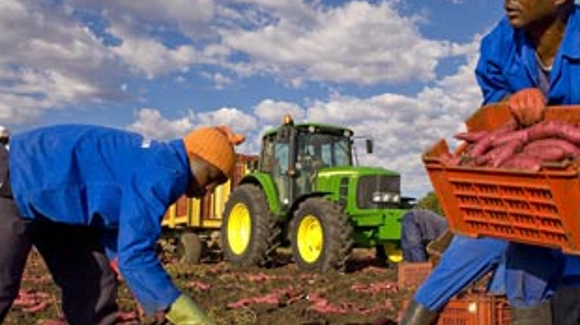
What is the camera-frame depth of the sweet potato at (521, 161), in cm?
257.4
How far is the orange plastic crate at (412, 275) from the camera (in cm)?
637.1
